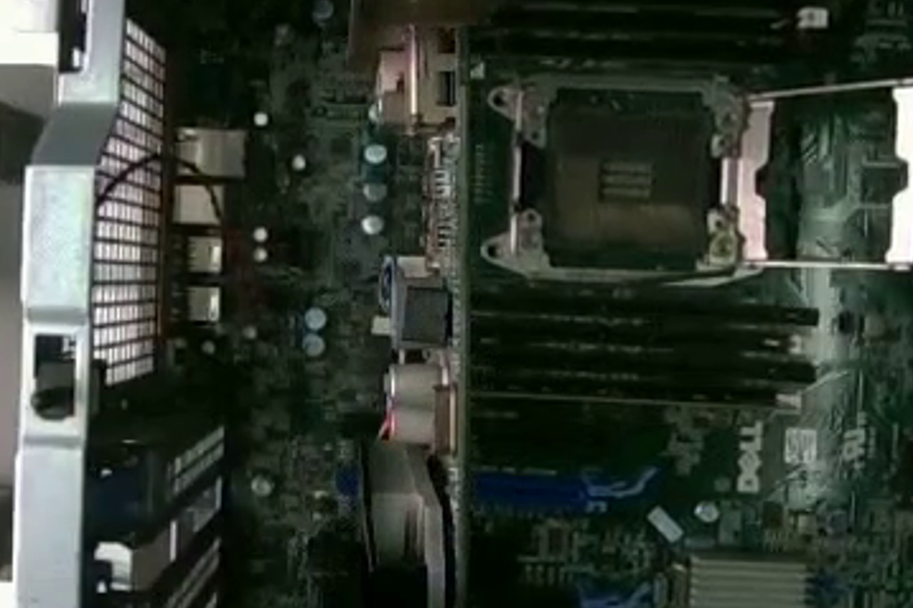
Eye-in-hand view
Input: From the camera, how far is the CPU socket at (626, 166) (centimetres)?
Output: 36.7 centimetres
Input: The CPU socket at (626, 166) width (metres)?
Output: 0.085 metres
